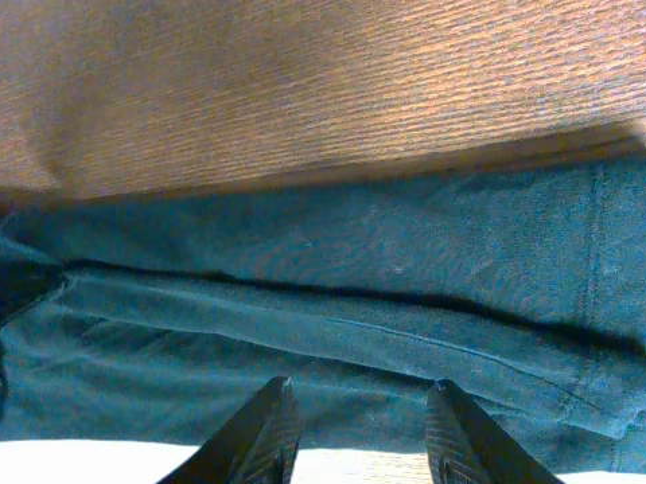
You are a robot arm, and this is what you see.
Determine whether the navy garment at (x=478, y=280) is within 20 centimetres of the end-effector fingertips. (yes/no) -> yes
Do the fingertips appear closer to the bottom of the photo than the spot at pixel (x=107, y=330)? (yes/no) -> yes
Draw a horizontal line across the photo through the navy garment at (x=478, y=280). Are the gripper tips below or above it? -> below
